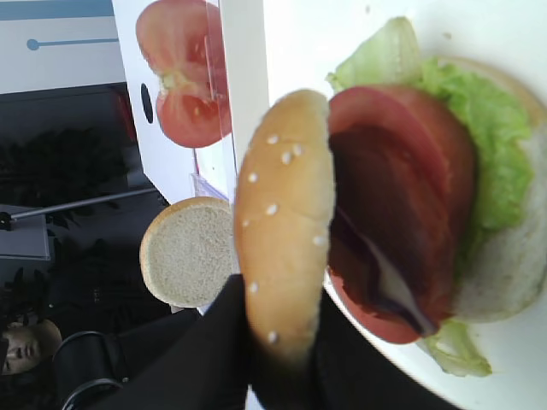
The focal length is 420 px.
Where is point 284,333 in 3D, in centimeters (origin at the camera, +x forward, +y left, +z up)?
(7.9, -0.2, -2.7)

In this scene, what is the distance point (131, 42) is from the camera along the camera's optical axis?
0.626m

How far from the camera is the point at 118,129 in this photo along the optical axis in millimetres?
3304

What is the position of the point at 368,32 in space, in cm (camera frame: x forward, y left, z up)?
(17.3, -3.8, 6.6)

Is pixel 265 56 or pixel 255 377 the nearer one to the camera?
pixel 255 377

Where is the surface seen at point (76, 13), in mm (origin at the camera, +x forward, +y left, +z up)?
(1307, 619, 556)

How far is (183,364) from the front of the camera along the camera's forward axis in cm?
7.4

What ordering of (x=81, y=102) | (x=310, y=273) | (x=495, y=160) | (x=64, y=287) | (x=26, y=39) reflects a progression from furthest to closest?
(x=81, y=102)
(x=64, y=287)
(x=26, y=39)
(x=495, y=160)
(x=310, y=273)

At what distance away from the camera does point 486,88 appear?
0.114m

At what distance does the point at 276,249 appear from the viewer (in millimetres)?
79

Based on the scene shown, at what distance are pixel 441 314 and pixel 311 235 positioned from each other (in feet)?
0.215

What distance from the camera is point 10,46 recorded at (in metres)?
1.253

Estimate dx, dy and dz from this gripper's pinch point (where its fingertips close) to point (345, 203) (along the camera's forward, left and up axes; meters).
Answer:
(0.009, -0.022, 0.029)

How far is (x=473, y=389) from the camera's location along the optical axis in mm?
165

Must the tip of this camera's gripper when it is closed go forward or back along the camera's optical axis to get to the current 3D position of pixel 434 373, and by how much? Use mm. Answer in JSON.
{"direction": "forward", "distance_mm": 64}

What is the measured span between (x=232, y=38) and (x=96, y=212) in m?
3.522

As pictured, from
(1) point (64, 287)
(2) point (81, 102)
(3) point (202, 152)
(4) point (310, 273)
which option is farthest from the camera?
(2) point (81, 102)

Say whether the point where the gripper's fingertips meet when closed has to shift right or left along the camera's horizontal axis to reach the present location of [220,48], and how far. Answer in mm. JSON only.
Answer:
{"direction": "left", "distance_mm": 33}

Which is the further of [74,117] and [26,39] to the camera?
[74,117]

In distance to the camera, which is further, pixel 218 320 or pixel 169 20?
pixel 169 20

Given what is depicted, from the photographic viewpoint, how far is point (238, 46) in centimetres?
24.9

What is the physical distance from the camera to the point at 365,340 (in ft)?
0.272

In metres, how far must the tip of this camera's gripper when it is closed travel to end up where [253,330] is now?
0.035

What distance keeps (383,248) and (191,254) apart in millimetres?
221

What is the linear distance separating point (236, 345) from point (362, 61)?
10.2cm

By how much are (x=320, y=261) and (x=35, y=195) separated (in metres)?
3.611

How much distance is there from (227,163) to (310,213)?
29.6 cm
